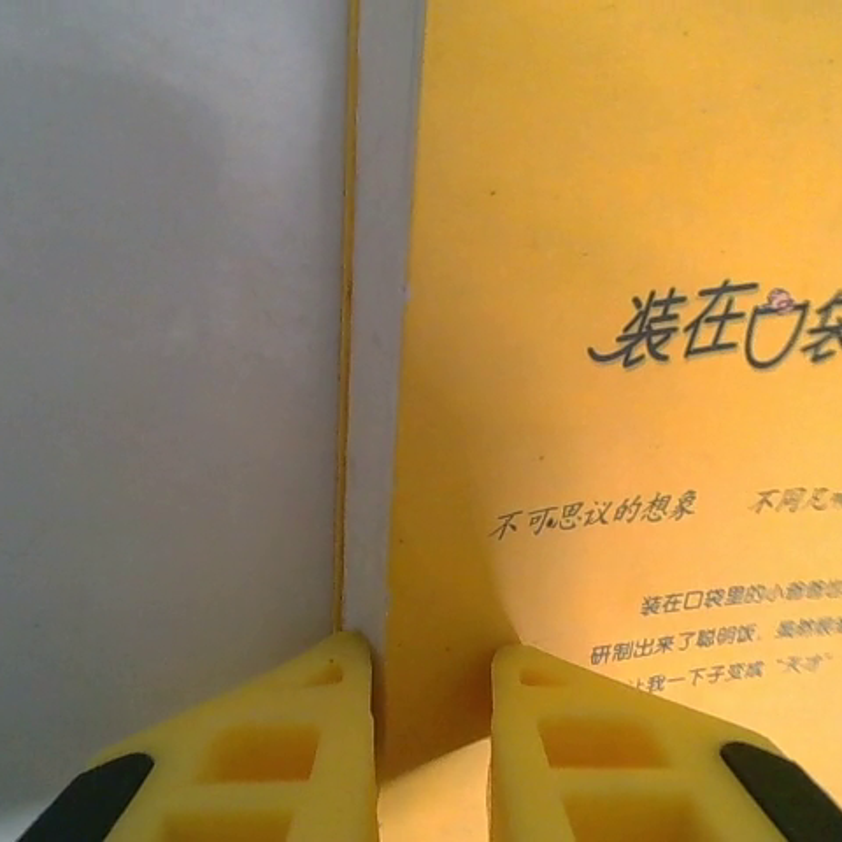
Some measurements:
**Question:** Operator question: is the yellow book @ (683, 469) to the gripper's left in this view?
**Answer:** No

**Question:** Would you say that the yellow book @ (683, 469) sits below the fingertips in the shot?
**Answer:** No

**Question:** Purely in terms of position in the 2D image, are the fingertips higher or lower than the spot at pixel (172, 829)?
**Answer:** Higher

